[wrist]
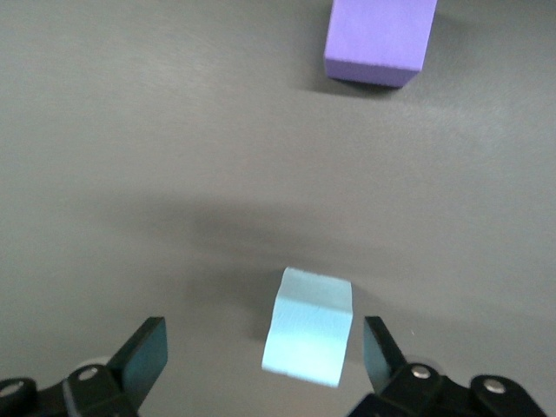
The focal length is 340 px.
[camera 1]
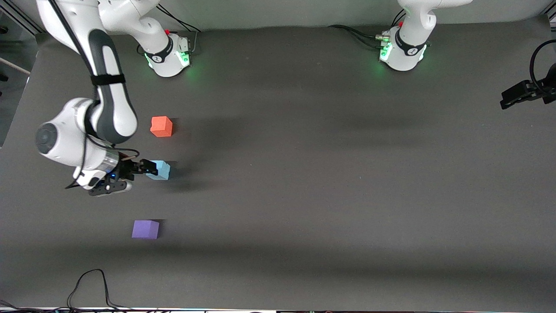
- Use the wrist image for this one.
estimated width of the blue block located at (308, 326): 5.4 cm
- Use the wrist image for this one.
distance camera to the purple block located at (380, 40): 21.2 cm
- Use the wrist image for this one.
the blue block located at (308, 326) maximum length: 8.6 cm
